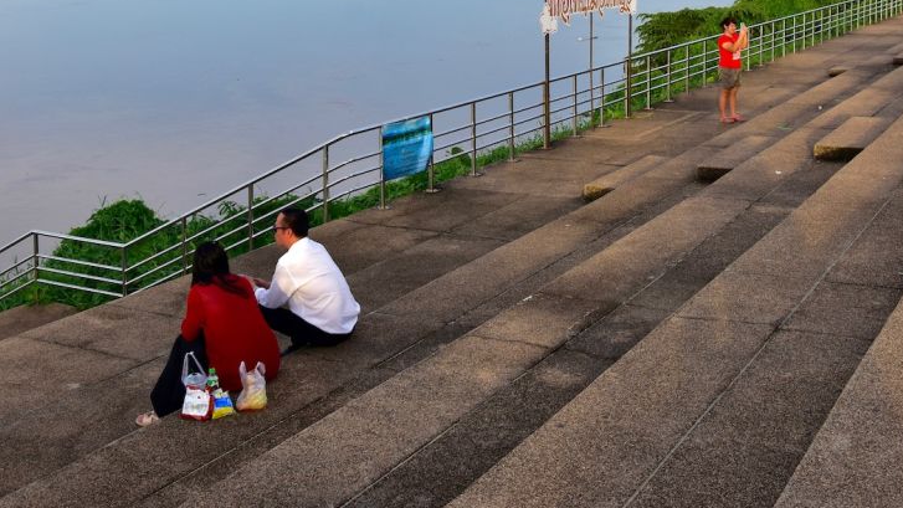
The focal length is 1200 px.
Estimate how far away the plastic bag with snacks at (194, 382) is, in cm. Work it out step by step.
Edge pixels: (194, 351), (191, 419)
Real span ≈ 36.9 cm
Apparent span = √((194 − 191)² + (419 − 351)²) = 68 px
Distance from the camera = focal length × real span / apparent span = 1200 × 36.9 / 68 = 651.2 cm
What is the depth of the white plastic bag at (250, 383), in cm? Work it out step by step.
Edge pixels: (258, 362), (258, 410)
Real span ≈ 27.3 cm
Apparent span = 410 − 362 = 48 px
Distance from the camera = focal length × real span / apparent span = 1200 × 27.3 / 48 = 682.5 cm
